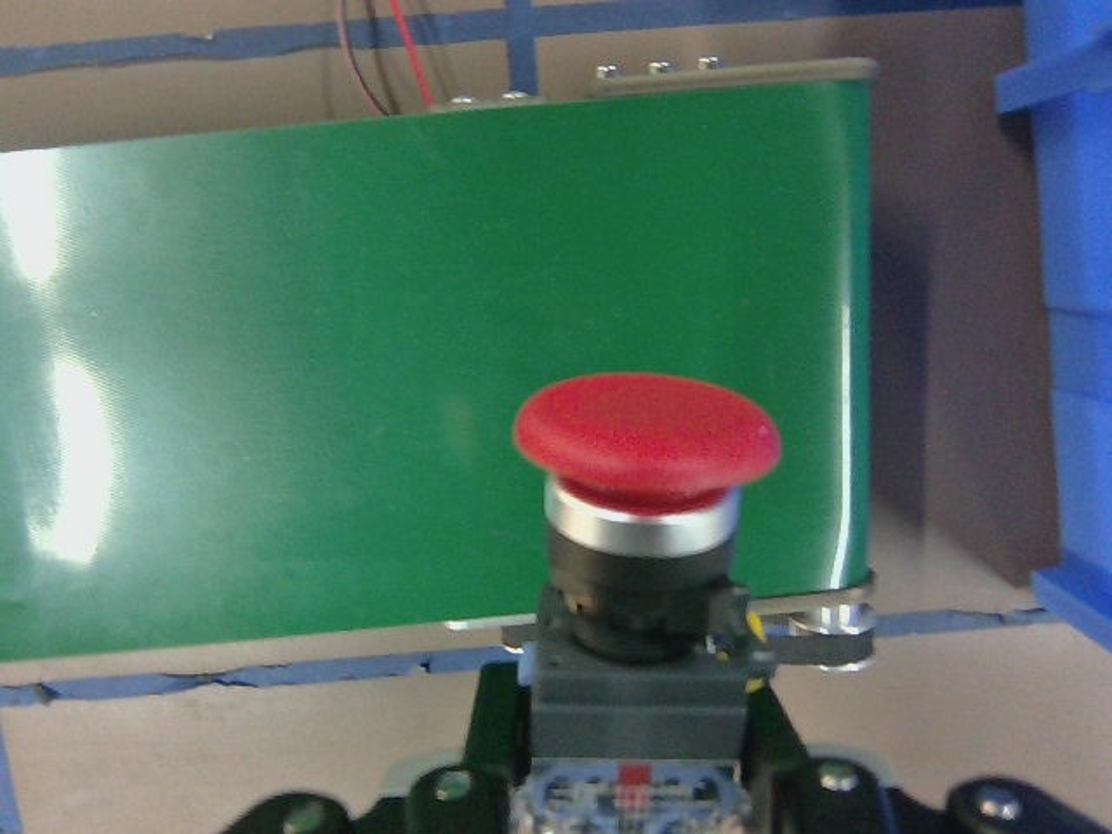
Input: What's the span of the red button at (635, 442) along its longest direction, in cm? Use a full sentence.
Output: Lengthwise, the red button at (635, 442) comes in at around 4.1 centimeters.
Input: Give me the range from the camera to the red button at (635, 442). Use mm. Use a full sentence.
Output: The range from the camera to the red button at (635, 442) is 121 millimeters.
